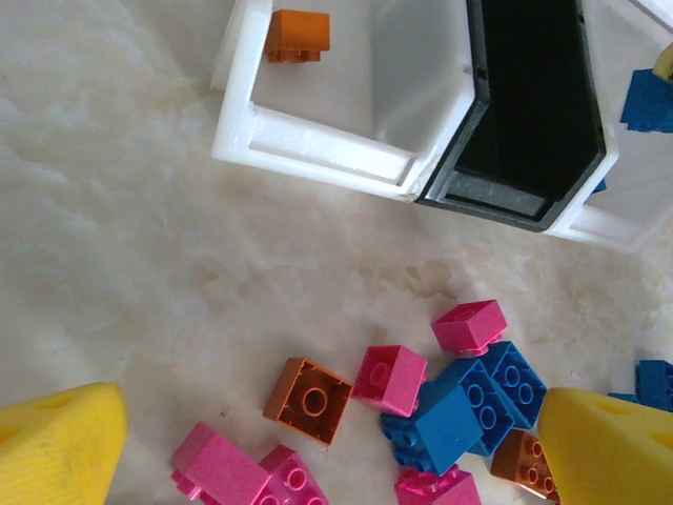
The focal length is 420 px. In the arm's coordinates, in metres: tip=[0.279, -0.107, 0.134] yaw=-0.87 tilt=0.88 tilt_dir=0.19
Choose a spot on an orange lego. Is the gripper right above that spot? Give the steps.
Orange lego: pixel (309, 397)
Going straight down, the gripper lands at: (202, 389)
Offset right in the picture ≈ 0.049 m
Offset up in the picture ≈ -0.004 m
Picture right, in the arm's axes = (cos(yaw), sin(yaw)) = (cos(-0.87), sin(-0.87)) = (0.645, -0.764)
Picture up, in the arm's axes = (-sin(yaw), cos(yaw)) = (0.764, 0.645)
Move = offset right · picture right + offset up · picture up = 0.049 · (0.645, -0.764) + (-0.004) · (0.764, 0.645) = (0.029, -0.040) m
New position = tip + move = (0.279, -0.107) + (0.029, -0.040) = (0.308, -0.147) m
Length of the move = √(0.029² + (-0.040)²) = 0.049 m
Lined up (within 0.02 m)? 0.049 ≥ 0.02, so no
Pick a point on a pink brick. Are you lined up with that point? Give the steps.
Pink brick: pixel (391, 376)
Going straight down, the gripper lands at: (202, 389)
Offset right in the picture ≈ 0.086 m
Offset up in the picture ≈ 0.006 m
Picture right, in the arm's axes = (cos(yaw), sin(yaw)) = (cos(-0.87), sin(-0.87)) = (0.645, -0.764)
Picture up, in the arm's axes = (-sin(yaw), cos(yaw)) = (0.764, 0.645)
Move = offset right · picture right + offset up · picture up = 0.086 · (0.645, -0.764) + 0.006 · (0.764, 0.645) = (0.060, -0.062) m
New position = tip + move = (0.279, -0.107) + (0.060, -0.062) = (0.339, -0.169) m
Length of the move = √(0.060² + (-0.062)²) = 0.086 m
Lined up (within 0.02 m)? 0.086 ≥ 0.02, so no
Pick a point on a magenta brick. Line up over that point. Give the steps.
Magenta brick: pixel (416, 488)
Going straight down, the gripper lands at: (202, 389)
Offset right in the picture ≈ 0.113 m
Offset up in the picture ≈ -0.052 m
Picture right, in the arm's axes = (cos(yaw), sin(yaw)) = (cos(-0.87), sin(-0.87)) = (0.645, -0.764)
Picture up, in the arm's axes = (-sin(yaw), cos(yaw)) = (0.764, 0.645)
Move = offset right · picture right + offset up · picture up = 0.113 · (0.645, -0.764) + (-0.052) · (0.764, 0.645) = (0.033, -0.120) m
New position = tip + move = (0.279, -0.107) + (0.033, -0.120) = (0.312, -0.227) m
Length of the move = √(0.033² + (-0.120)²) = 0.124 m
Lined up before the move (within 0.02 m)? 0.124 ≥ 0.02, so no
